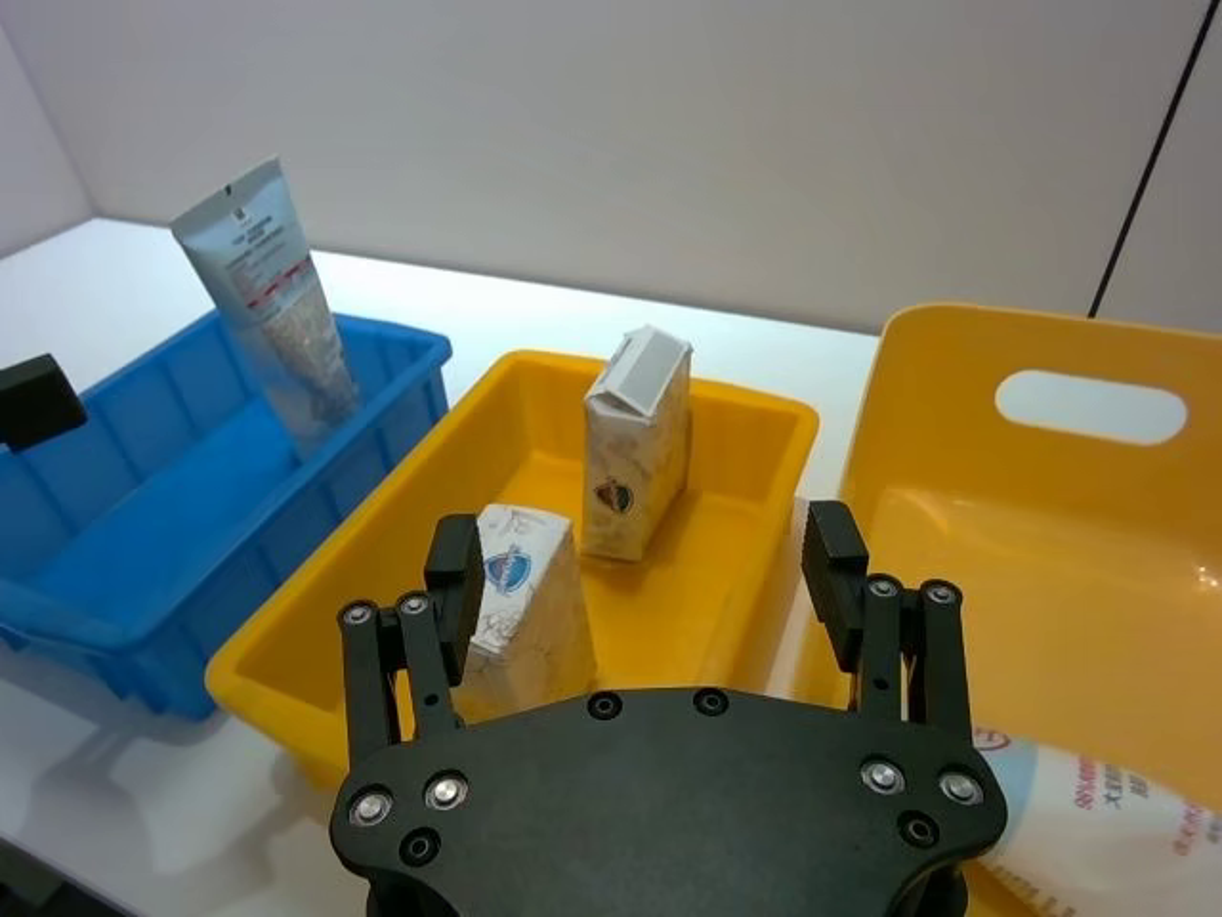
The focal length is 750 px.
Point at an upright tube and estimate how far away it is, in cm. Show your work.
Position in the image: (268, 289)
Edges: (234, 338), (322, 288)
Size in the image = sqrt((322 - 234)^2 + (338 - 288)^2) = 101 px
True size ≈ 5.0 cm
Distance from the camera = focal length * true size / size in the image = 750 * 5.0 / 101 = 37.1 cm
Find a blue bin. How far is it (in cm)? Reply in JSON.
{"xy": [117, 516], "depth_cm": 44.1}
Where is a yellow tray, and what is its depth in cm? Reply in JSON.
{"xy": [745, 469], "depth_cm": 40.4}
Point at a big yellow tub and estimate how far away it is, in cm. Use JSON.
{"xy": [925, 440], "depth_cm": 39.9}
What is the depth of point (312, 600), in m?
0.304
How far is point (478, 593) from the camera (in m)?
0.175
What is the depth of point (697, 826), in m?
0.100
